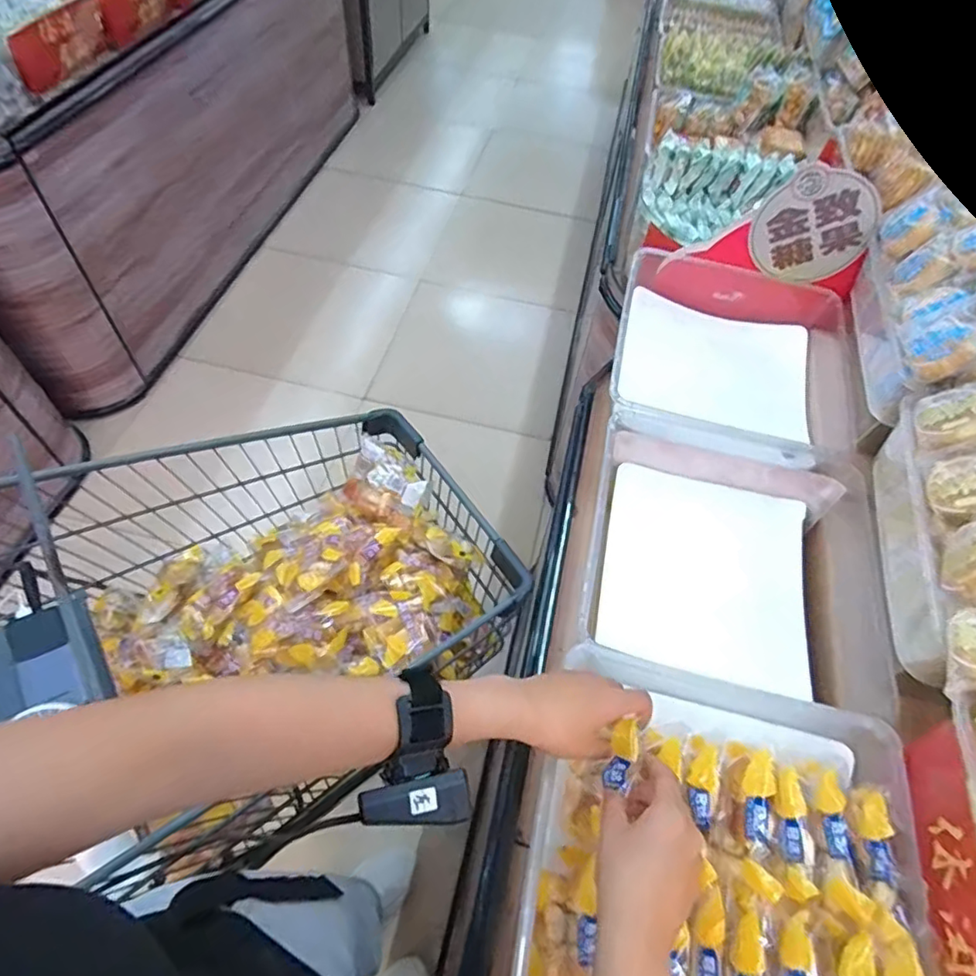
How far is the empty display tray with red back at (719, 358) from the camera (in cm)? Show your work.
Edges: (618, 334), (853, 387)
Physical size ≈ 34.3 cm
Apparent size = sqrt((853 - 618)^2 + (387 - 334)^2) = 241 px
Focal length ≈ 590 px
Depth = focal length * physical size / apparent size = 590 * 34.3 / 241 = 84.0 cm
